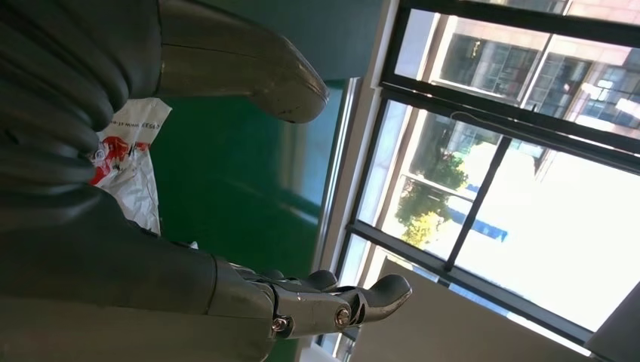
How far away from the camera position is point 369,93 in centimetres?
202.7

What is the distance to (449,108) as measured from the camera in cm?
207.8

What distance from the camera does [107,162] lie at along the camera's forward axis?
0.33 meters

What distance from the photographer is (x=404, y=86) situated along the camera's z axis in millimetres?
2179
